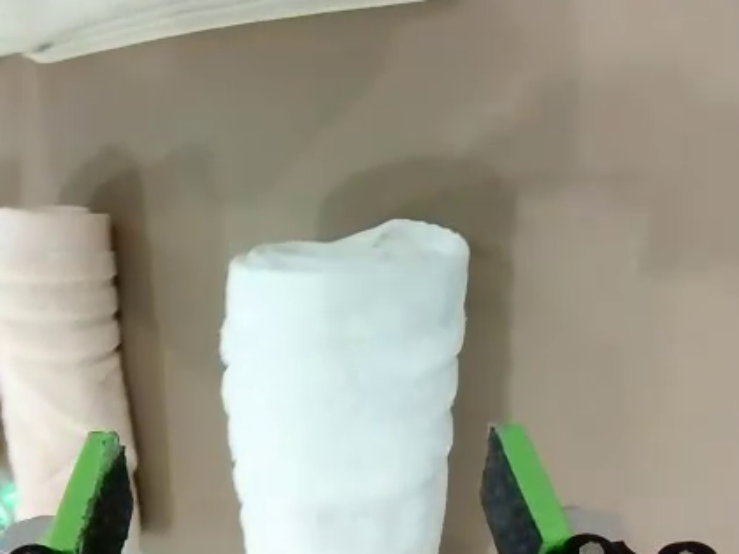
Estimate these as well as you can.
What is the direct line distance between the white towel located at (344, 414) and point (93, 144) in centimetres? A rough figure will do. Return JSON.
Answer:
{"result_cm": 22}
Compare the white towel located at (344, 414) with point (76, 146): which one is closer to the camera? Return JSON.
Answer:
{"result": "white towel located at (344, 414)"}
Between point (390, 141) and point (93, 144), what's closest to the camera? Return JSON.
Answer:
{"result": "point (390, 141)"}
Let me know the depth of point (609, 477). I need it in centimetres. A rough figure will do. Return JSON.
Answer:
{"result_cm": 23}
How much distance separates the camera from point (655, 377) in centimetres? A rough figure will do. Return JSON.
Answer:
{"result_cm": 22}
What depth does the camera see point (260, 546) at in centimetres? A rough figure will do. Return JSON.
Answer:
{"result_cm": 22}
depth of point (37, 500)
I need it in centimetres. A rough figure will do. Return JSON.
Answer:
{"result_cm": 30}
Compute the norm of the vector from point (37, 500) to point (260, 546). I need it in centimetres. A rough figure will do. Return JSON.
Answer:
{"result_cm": 16}
